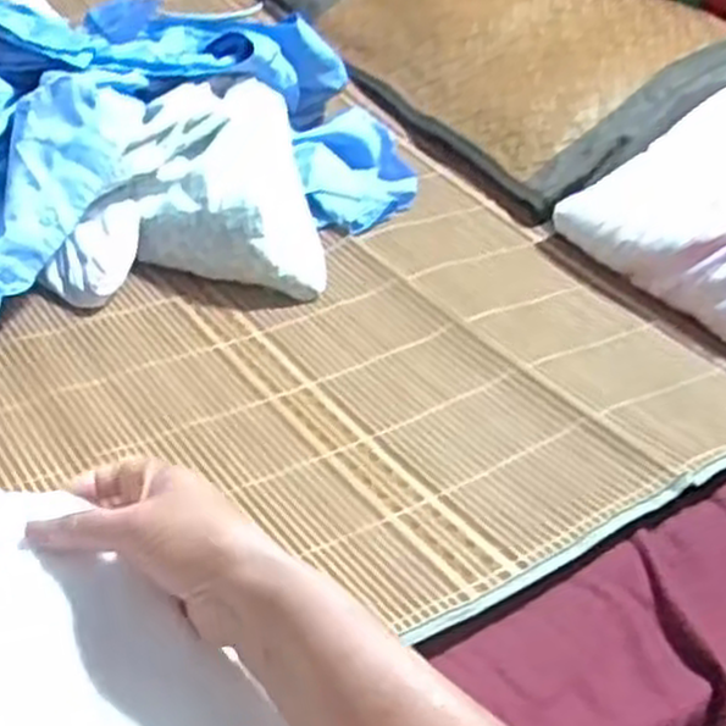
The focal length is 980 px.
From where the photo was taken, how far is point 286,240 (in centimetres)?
82.4

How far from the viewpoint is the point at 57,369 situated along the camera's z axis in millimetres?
688

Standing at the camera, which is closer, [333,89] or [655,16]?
[333,89]

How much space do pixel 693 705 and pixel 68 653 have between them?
1.166ft

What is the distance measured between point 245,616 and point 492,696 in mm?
183

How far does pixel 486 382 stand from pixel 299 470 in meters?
0.170

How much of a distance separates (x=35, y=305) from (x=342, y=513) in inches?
12.00

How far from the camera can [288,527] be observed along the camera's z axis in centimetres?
60.0

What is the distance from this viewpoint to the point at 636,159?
3.053 ft

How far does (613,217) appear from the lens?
878 millimetres

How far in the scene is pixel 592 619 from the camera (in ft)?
1.900

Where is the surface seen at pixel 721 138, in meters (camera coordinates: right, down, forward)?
(0.302, -0.187, 0.909)

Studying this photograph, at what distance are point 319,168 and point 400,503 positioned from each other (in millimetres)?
402

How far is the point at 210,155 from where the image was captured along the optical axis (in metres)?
0.833

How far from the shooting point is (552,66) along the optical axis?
1.040m

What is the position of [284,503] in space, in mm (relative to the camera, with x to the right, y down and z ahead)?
(-50, 89, 615)

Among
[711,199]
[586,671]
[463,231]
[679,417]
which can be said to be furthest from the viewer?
[463,231]

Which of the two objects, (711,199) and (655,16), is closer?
(711,199)

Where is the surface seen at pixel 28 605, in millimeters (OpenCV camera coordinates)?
(-160, 116, 443)

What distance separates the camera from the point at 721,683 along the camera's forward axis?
1.871 ft

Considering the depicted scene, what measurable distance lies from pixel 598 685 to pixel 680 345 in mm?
346

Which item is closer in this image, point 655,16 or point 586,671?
point 586,671

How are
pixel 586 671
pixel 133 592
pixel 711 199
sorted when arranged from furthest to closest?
pixel 711 199 → pixel 586 671 → pixel 133 592
